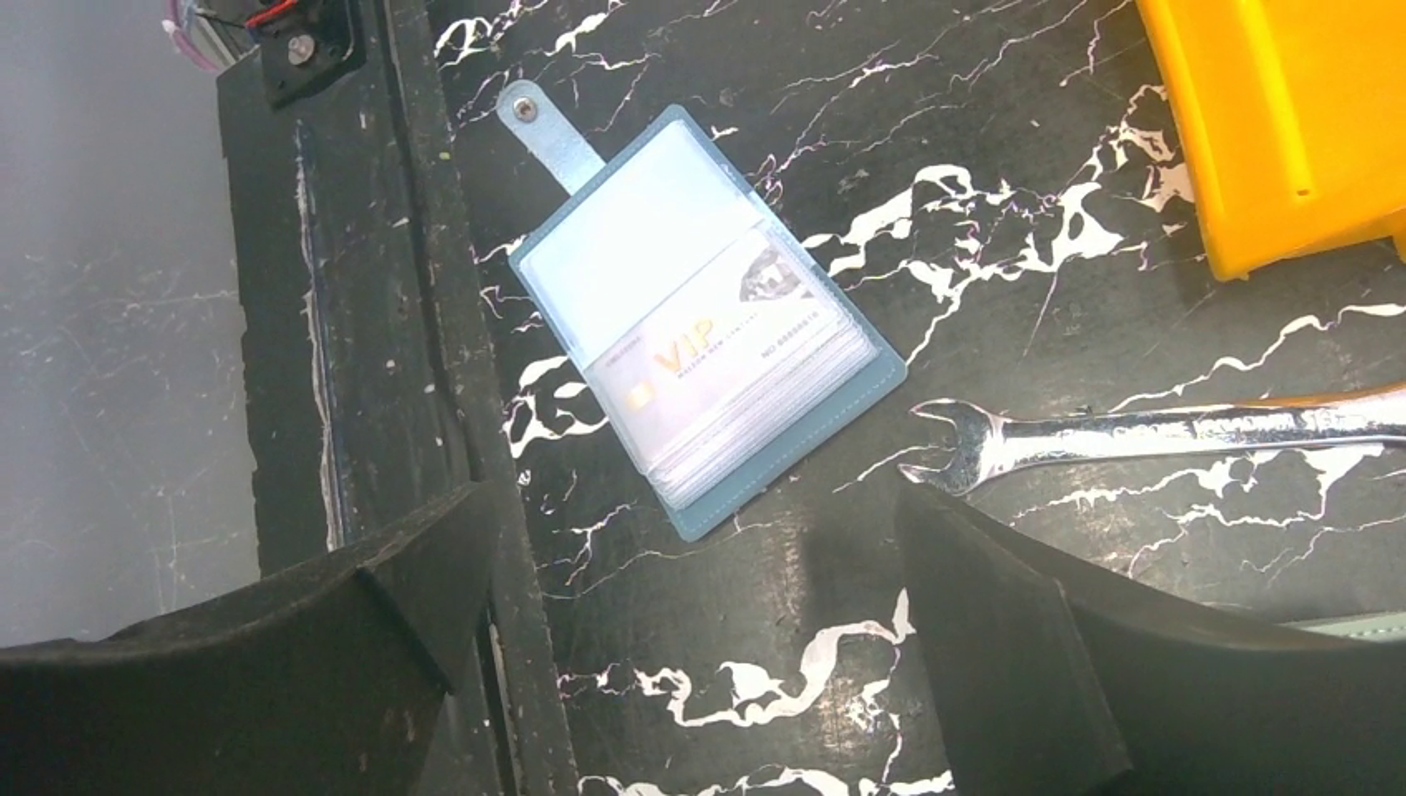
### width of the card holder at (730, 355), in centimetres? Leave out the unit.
9.9

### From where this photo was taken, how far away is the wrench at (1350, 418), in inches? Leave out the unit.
8.2

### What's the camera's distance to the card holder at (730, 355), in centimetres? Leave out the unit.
26.7

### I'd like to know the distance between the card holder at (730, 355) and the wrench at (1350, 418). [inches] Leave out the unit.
7.5

